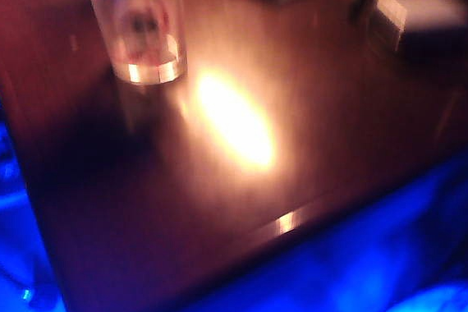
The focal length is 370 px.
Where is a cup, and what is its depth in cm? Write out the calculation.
Location: (139, 40)
Edge pixels: (105, 44), (182, 35)
Span in the image = sqrt((182 - 105)^2 + (44 - 35)^2) = 78 px
Actual span: about 7.0 cm
Depth = focal length * actual span / span in the image = 370 * 7.0 / 78 = 33.2 cm
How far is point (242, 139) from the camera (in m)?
0.295
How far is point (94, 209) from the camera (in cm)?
24.2
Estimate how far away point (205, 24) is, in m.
0.447
